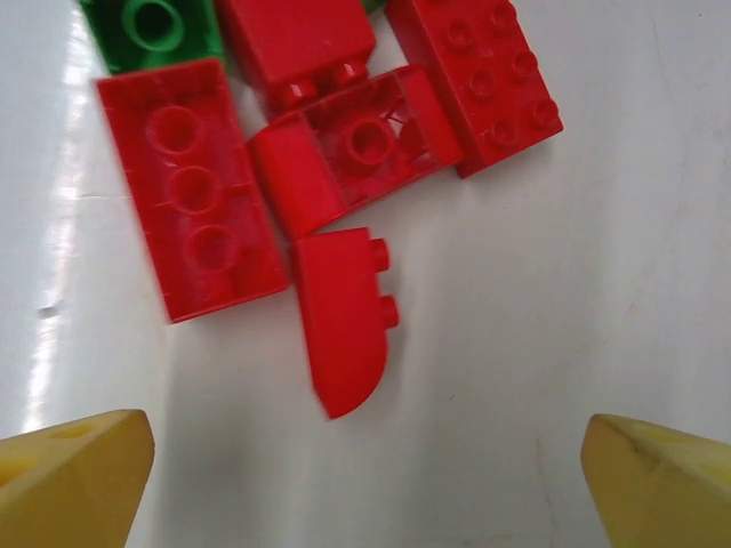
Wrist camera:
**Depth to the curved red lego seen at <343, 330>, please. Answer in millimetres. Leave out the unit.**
115

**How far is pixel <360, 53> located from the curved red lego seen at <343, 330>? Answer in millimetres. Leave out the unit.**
73

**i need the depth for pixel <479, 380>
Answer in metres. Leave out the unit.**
0.156

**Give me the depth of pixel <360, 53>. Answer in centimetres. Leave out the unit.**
11.8

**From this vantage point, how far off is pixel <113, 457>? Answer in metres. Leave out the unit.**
0.081

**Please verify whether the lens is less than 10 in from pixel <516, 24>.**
Yes

